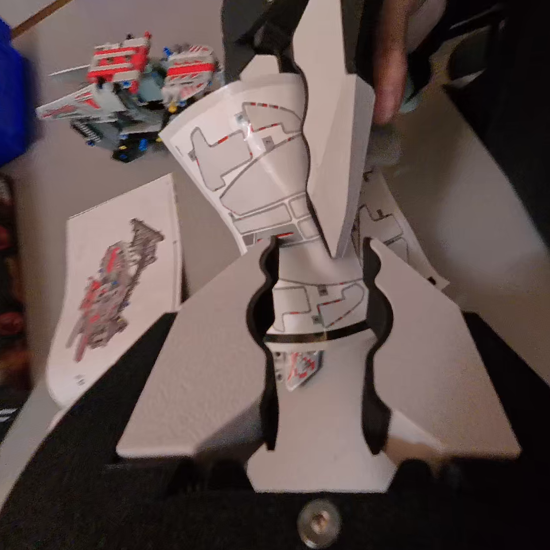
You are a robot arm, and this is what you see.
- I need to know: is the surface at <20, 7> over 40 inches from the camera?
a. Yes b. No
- b.
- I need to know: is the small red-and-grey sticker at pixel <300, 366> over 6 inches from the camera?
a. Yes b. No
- a.
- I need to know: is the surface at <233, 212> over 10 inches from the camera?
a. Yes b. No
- b.
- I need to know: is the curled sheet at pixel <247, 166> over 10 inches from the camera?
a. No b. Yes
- a.
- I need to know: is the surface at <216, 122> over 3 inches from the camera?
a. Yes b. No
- a.
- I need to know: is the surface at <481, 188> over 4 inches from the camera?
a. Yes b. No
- a.
